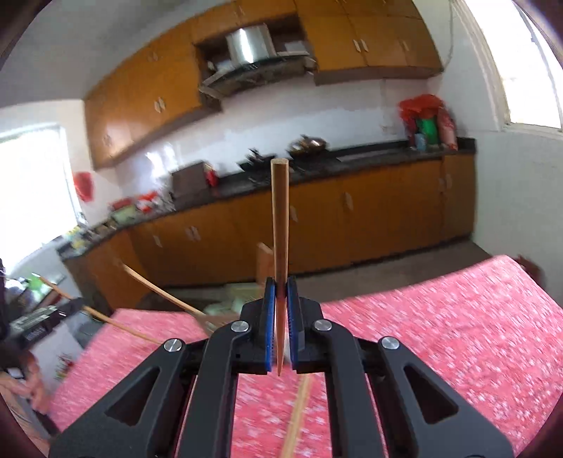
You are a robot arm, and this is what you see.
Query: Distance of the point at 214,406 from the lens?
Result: roughly 0.04 meters
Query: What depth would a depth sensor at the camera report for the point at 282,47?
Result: roughly 1.50 meters
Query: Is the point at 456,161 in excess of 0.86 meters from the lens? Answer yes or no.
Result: yes
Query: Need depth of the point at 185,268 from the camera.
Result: roughly 1.78 meters
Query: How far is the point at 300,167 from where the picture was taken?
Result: roughly 1.57 meters
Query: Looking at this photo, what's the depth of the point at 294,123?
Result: roughly 1.78 meters
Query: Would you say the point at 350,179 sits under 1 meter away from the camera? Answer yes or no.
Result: no
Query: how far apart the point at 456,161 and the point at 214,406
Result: roughly 1.81 meters
